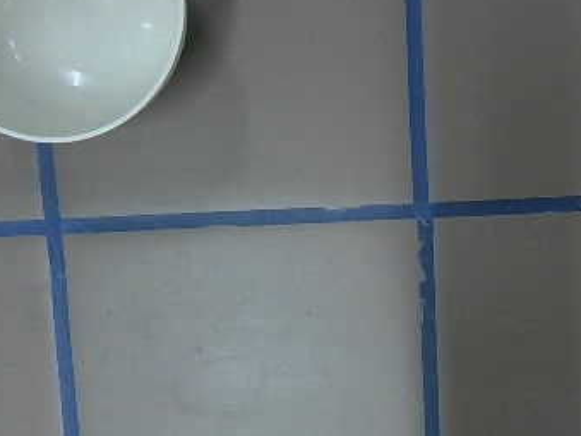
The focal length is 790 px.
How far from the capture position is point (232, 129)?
0.521m

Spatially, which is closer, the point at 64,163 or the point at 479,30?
the point at 479,30

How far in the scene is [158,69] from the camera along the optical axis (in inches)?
20.10

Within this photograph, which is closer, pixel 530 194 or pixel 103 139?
pixel 530 194

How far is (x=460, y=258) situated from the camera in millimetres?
509

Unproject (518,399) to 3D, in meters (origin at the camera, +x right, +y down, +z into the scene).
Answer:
(0.151, 0.120, 0.512)

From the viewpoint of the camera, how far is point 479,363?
51.3 cm

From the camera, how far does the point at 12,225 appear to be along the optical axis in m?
0.543

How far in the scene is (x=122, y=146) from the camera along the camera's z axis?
53.2 centimetres

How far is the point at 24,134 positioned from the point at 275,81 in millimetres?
152

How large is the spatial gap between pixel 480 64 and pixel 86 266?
0.943 ft

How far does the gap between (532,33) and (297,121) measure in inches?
6.23

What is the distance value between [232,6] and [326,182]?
0.126 m

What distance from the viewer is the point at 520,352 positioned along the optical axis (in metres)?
0.510

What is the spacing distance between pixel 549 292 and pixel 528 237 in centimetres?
3.9

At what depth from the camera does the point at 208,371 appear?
0.535 meters

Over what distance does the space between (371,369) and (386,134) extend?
15.5cm

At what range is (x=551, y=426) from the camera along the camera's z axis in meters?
0.511

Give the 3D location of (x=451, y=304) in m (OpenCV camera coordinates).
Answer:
(0.105, 0.057, 0.512)

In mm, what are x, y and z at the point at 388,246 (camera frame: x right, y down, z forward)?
(64, 18, 514)
